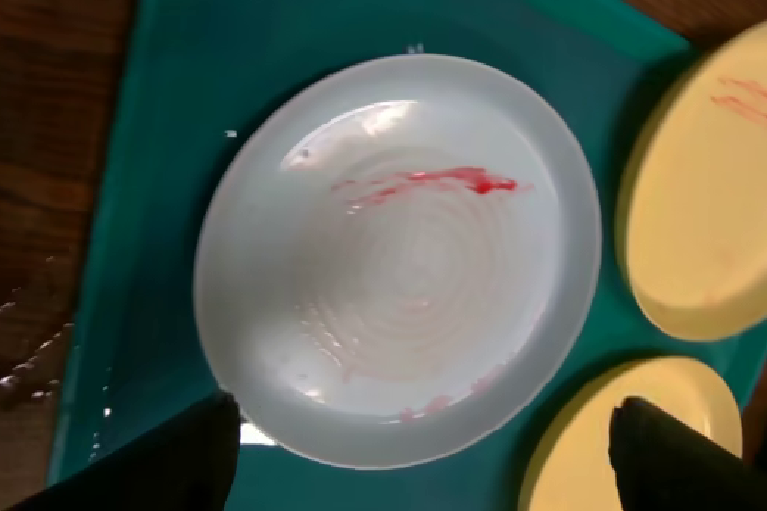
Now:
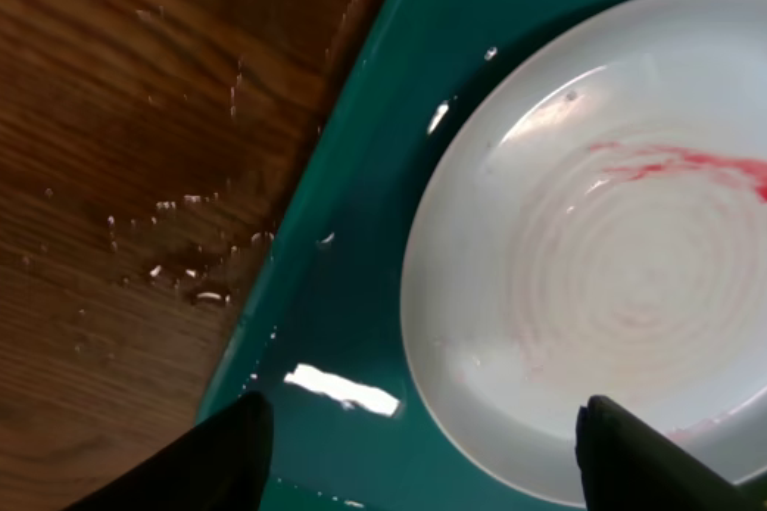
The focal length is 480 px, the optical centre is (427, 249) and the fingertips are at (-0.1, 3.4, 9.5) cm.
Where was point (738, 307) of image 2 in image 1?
[489, 274]
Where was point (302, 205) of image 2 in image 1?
[93, 292]
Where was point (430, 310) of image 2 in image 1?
[241, 348]
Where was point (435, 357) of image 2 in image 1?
[259, 385]
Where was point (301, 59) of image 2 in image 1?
[58, 172]
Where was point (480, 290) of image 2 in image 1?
[281, 319]
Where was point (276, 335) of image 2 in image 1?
[110, 409]
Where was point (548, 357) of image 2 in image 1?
[357, 355]
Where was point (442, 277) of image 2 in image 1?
[243, 317]
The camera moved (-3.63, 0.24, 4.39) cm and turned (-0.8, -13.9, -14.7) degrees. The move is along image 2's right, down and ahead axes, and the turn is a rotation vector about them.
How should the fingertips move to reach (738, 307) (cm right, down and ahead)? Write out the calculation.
Same point in image 1: (489, 274)
Lens distortion: small
Without the rotation = (489, 274) rotated by (0.8, 13.9, 14.7) degrees = (604, 300)
Disparity in x = 604 - 738 = -134 px
Pixels from centre = 604 - 427 = 177 px
Depth = (focal length * move right - pixels from centre * move ahead) / disparity = (480 * (-3.63) - 177 * 4.39) / (-134) = (-1742.4 - 777.03) / (-134) = -2519.43 / (-134) = 18.8 cm
Right of the camera = (x - centre x) * depth / focal length = (738 - 427) * 18.8 / 480 = 12.2 cm
Down from the camera = (y - centre y) * depth / focal length = (307 - 249) * 18.8 / 480 = 2.3 cm
From the fingertips = (right, down, depth) - fingertips = (12.2, 2.3, 18.8) - (-0.1, 3.4, 9.5) = (12.3, -1.1, 9.3) cm
Would the fingertips close on that exact spot? no
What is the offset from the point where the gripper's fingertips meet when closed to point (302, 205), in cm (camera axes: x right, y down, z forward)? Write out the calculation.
Same point in image 1: (93, 292)
Lens distortion: too large to triangulate
Depth by eye: about 15.0 cm
Right of the camera = (x - centre x) * depth / focal length = (302 - 427) * 15.0 / 480 = -3.9 cm
Down from the camera = (y - centre y) * depth / focal length = (205 - 249) * 15.0 / 480 = -1.4 cm
From the fingertips = (right, down, depth) - fingertips = (-3.9, -1.4, 15.0) - (-0.1, 3.4, 9.5) = (-3.8, -4.8, 5.5) cm
Would the fingertips close on that exact spot? no
